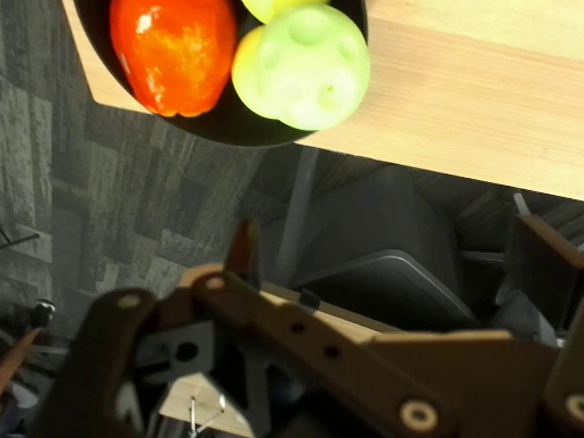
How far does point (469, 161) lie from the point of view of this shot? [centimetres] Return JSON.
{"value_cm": 34.5}
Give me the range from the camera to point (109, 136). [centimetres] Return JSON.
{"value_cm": 146.8}
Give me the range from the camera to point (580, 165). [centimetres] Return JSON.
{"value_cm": 32.7}
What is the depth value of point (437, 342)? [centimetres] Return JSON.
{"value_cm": 9.1}
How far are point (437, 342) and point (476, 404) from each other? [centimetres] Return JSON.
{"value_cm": 1.7}
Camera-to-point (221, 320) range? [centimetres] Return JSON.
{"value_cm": 10.0}
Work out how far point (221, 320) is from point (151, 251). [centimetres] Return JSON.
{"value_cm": 187.7}
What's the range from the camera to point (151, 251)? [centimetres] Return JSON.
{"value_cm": 188.7}
